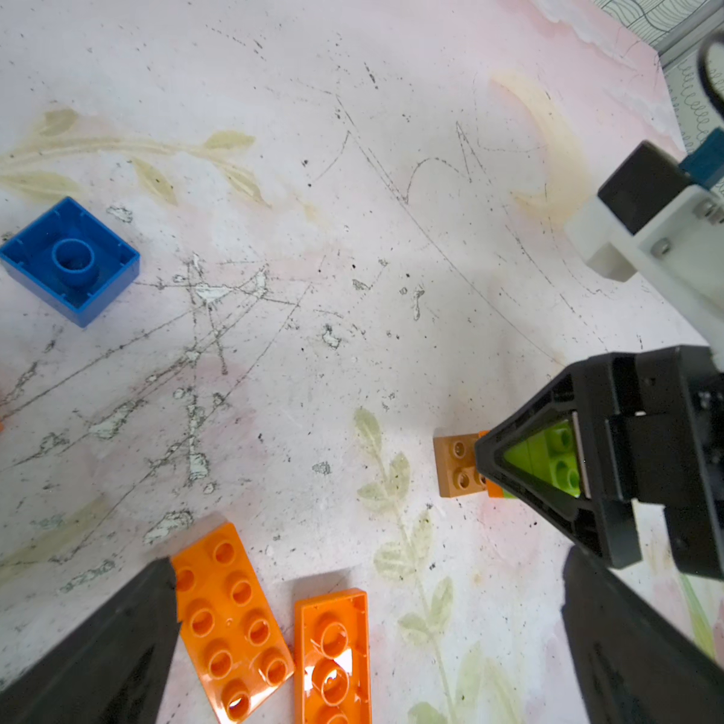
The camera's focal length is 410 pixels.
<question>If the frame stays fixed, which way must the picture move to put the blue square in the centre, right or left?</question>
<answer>Right.</answer>
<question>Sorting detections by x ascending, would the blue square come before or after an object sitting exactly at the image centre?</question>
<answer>Before.</answer>
